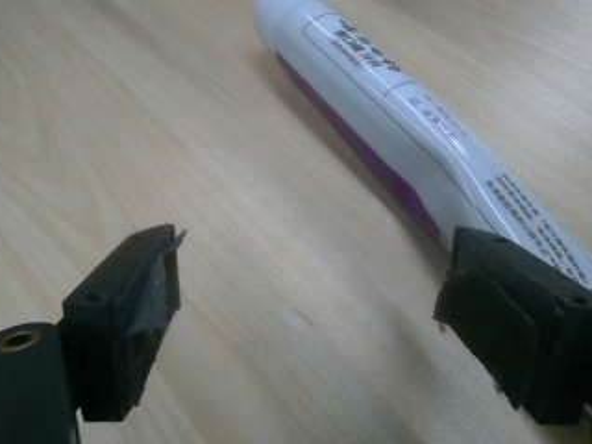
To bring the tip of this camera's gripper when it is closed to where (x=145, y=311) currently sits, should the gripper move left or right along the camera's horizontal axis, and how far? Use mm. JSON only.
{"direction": "left", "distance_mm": 31}

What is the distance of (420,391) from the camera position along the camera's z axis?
119 millimetres

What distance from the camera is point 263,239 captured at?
0.142 meters

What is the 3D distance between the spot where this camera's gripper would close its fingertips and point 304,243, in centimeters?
2.8

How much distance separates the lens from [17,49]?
0.188 metres

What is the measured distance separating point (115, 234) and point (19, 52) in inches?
4.75

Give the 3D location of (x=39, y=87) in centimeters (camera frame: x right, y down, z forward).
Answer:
(-11.7, -6.1, 17.6)

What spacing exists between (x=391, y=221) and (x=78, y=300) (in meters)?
0.110

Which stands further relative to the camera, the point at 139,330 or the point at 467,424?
the point at 467,424

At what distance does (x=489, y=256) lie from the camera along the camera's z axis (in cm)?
8.1

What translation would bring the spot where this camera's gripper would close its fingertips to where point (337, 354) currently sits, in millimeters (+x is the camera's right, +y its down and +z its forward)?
(10, 34, 10)

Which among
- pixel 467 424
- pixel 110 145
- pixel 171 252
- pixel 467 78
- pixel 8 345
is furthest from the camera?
pixel 467 78

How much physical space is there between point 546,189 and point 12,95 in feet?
0.743

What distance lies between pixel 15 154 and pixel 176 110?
0.068 meters

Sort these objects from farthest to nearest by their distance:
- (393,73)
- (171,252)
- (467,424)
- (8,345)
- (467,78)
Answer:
1. (467,78)
2. (393,73)
3. (467,424)
4. (171,252)
5. (8,345)

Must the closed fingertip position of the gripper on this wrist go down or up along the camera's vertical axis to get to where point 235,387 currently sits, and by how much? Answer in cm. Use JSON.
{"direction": "down", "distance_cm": 4.2}

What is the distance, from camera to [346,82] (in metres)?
0.142

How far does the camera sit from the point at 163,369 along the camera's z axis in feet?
0.391

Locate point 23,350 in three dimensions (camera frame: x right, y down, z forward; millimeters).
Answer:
(-40, 19, 57)

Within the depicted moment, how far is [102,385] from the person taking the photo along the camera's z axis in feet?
0.208

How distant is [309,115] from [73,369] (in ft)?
0.440

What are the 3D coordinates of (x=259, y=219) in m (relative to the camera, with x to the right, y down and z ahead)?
(-0.013, -0.001, 0.145)

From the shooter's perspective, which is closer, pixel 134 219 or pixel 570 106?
pixel 134 219

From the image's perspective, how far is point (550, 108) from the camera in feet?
0.572

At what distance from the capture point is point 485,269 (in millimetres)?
81

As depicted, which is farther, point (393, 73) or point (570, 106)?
point (570, 106)
